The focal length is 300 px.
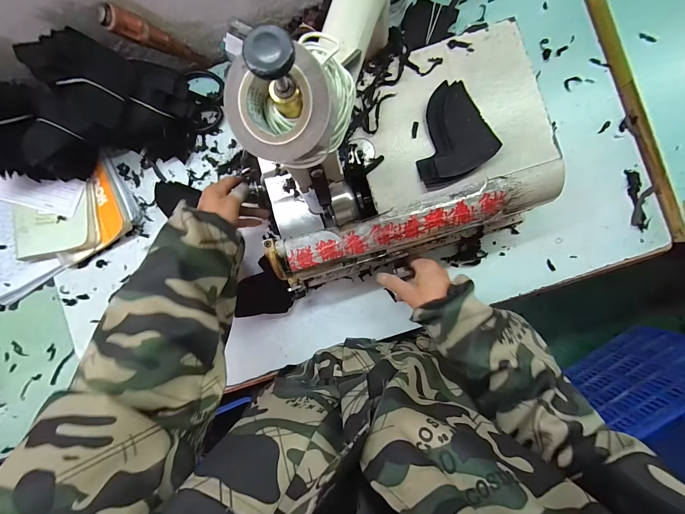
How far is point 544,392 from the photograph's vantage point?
303mm

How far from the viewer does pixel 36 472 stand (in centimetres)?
19.3

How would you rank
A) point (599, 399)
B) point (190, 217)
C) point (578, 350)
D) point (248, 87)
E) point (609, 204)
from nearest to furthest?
point (248, 87), point (190, 217), point (609, 204), point (599, 399), point (578, 350)

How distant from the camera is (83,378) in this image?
0.872 ft

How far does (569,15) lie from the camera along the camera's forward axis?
19.24 inches

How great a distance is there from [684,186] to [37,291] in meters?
1.09

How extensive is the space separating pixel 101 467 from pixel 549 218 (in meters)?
0.61

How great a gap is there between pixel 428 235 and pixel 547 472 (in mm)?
244

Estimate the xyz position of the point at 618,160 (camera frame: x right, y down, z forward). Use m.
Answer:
(0.446, -0.156, 0.484)

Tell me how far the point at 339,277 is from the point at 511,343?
0.842ft

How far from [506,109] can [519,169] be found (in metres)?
0.07

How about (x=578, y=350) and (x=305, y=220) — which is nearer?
(x=305, y=220)

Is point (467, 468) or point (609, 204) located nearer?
point (467, 468)

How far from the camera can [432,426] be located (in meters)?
0.20

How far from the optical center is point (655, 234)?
1.564ft

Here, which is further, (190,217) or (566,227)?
(566,227)

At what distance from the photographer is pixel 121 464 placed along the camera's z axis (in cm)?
22.2

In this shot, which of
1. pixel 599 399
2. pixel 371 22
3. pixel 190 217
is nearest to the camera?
pixel 371 22

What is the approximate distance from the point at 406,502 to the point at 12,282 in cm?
72.2

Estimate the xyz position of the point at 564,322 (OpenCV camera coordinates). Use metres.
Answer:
(0.900, 0.267, 1.212)

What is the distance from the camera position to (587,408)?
1.028 ft

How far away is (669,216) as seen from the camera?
0.48 m

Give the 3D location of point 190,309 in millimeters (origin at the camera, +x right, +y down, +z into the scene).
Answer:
(-165, 57, 323)
